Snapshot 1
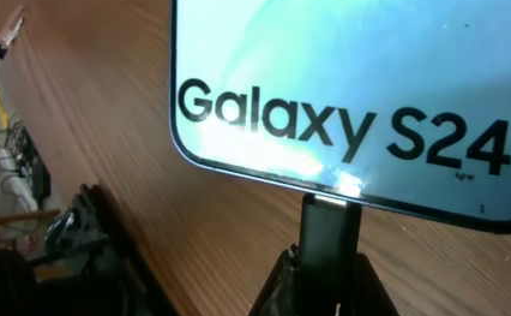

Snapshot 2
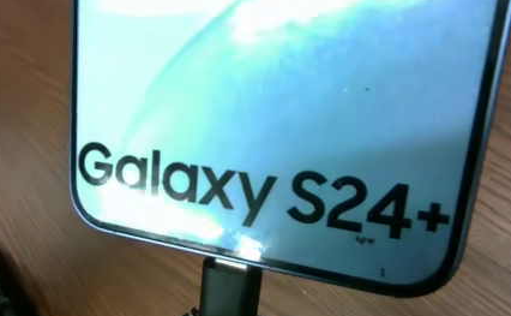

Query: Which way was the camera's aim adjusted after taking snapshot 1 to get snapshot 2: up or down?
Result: Up
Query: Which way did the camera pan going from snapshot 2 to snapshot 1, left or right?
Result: Left
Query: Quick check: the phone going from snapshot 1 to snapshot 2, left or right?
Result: Left
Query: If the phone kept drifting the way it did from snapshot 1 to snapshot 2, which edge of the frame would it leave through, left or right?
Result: Left
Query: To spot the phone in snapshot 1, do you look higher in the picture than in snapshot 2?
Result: Yes
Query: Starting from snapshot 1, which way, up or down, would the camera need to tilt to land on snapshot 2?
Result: Up
